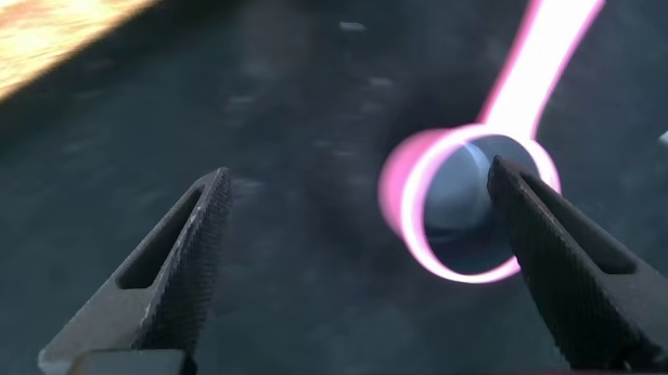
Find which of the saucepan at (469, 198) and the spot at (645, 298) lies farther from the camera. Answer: the saucepan at (469, 198)
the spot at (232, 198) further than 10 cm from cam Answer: yep
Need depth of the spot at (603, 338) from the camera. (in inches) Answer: 2.8 in
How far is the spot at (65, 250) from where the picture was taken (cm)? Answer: 20.4 cm
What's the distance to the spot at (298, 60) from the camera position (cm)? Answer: 20.8 cm
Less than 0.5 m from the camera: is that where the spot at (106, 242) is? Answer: yep
